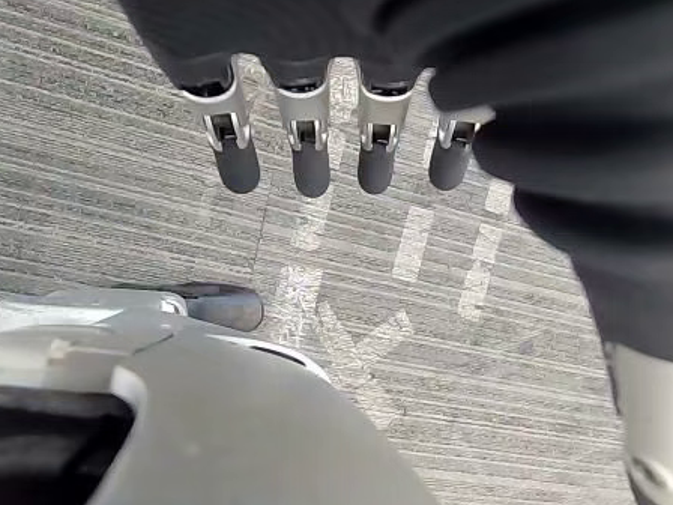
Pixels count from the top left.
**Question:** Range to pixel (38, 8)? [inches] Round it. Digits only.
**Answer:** 22

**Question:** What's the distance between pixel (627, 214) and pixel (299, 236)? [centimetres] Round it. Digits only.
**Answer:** 57

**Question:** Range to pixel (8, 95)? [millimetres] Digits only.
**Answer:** 566

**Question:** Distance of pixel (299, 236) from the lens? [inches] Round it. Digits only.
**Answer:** 24

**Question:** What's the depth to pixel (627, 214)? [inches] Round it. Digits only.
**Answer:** 2

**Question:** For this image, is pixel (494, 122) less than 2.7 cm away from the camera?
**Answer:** No

